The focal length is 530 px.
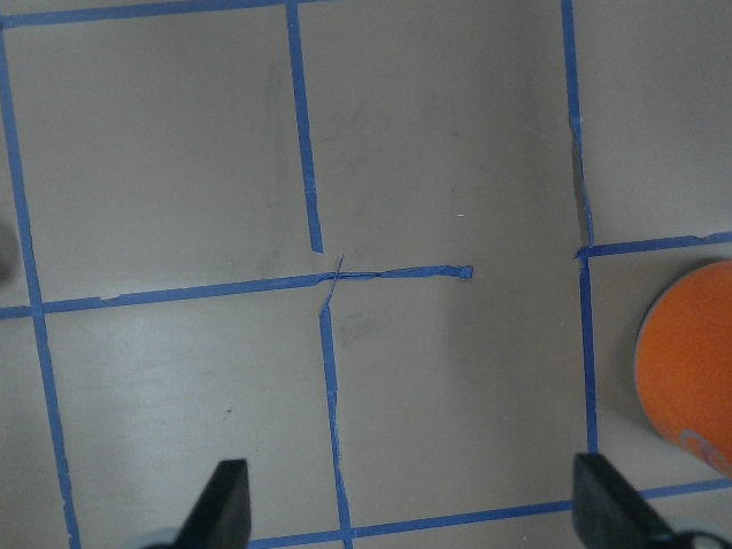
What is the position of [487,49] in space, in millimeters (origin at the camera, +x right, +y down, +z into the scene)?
(105, -194, 460)

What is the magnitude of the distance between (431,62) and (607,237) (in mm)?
221

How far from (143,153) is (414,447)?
0.353 m

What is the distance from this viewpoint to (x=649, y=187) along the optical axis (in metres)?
0.481

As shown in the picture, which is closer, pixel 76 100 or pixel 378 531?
pixel 76 100

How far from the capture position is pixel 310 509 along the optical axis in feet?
1.615

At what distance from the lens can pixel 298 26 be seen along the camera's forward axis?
1.473 feet

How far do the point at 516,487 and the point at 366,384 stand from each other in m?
0.176

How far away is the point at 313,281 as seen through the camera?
471mm

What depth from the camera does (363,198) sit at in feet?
1.530

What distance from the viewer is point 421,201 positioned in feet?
1.541

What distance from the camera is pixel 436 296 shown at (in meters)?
0.479

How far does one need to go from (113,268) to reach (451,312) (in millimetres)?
298

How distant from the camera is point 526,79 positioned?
46.5cm

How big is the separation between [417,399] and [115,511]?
0.292m

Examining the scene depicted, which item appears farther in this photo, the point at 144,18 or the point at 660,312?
the point at 660,312

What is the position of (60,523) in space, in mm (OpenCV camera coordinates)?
(-276, 225, 479)

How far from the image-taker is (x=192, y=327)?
46.9 cm

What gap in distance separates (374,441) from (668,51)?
0.438 meters

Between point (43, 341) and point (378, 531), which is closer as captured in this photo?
point (43, 341)

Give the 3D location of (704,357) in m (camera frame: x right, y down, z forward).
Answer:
(0.261, 0.064, 0.409)
